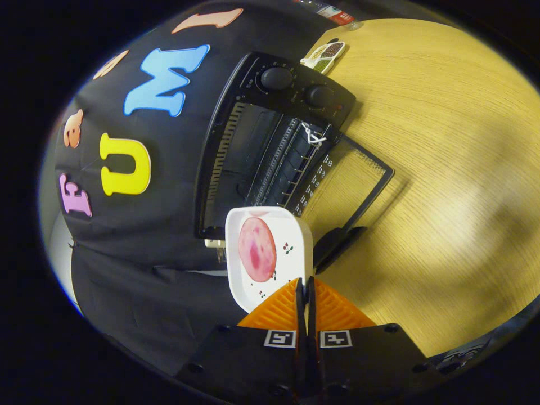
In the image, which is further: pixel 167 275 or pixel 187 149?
pixel 167 275

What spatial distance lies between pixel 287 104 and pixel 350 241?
0.206 metres

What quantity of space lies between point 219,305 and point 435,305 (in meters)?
0.907

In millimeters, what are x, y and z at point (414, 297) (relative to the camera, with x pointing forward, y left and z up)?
(131, -154, -124)

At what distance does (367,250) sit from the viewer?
197 mm

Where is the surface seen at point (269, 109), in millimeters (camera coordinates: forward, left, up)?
(192, 6, 125)

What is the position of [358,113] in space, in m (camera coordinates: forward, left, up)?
(0.218, -0.121, 0.153)

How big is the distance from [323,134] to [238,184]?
30.2cm

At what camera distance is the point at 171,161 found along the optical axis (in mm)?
638

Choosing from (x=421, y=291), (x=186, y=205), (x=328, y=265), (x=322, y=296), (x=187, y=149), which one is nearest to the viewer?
(x=322, y=296)

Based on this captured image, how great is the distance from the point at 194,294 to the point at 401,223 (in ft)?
3.156

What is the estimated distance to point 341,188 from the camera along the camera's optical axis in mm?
238

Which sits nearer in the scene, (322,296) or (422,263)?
(322,296)

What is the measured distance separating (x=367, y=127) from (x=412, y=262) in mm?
206

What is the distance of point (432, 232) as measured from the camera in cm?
12.6

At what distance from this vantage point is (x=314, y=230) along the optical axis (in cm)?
28.3

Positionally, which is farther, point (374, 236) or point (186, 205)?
point (186, 205)

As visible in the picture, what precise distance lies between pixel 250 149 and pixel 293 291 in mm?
409

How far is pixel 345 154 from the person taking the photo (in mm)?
228

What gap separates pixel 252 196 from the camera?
1.482 ft

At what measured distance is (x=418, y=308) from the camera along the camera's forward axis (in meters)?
0.121

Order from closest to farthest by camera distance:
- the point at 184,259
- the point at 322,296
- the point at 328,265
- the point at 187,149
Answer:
1. the point at 322,296
2. the point at 328,265
3. the point at 187,149
4. the point at 184,259

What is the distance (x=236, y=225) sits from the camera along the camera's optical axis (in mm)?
251
